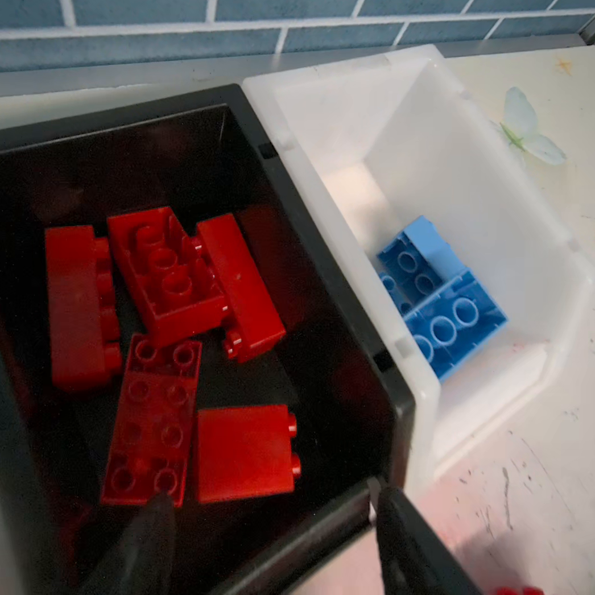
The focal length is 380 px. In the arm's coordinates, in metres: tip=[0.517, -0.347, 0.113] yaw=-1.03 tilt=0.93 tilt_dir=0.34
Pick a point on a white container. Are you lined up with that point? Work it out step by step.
White container: at (528, 219)
Spot straight below the gripper: (232, 485)
Gap right in the image ≈ 0.135 m
Gap up in the image ≈ 0.110 m
Image right, in the arm's axes = (cos(yaw), sin(yaw)) = (cos(-1.03), sin(-1.03)) = (0.515, -0.857)
Image up, in the arm's axes = (-sin(yaw), cos(yaw)) = (0.857, 0.515)
Move = gap right × image right + gap up × image up = 0.135 × (0.515, -0.857) + 0.110 × (0.857, 0.515) = (0.164, -0.059) m
Goal = tip + move = (0.517, -0.347) + (0.164, -0.059) = (0.681, -0.406) m
Length of the move = √(0.164² + (-0.059)²) = 0.174 m
Lined up (within 0.02 m)? 0.174 ≥ 0.02, so no
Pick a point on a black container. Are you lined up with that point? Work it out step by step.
Black container: at (339, 278)
Spot straight below the gripper: (232, 485)
Gap right in the image ≈ 0.029 m
Gap up in the image ≈ 0.066 m
Image right, in the arm's axes = (cos(yaw), sin(yaw)) = (cos(-1.03), sin(-1.03)) = (0.515, -0.857)
Image up, in the arm's axes = (-sin(yaw), cos(yaw)) = (0.857, 0.515)
Move = gap right × image right + gap up × image up = 0.029 × (0.515, -0.857) + 0.066 × (0.857, 0.515) = (0.071, 0.009) m
Goal = tip + move = (0.517, -0.347) + (0.071, 0.009) = (0.588, -0.338) m
Length of the move = √(0.071² + 0.009²) = 0.072 m
Lined up (within 0.02 m)? 0.072 ≥ 0.02, so no
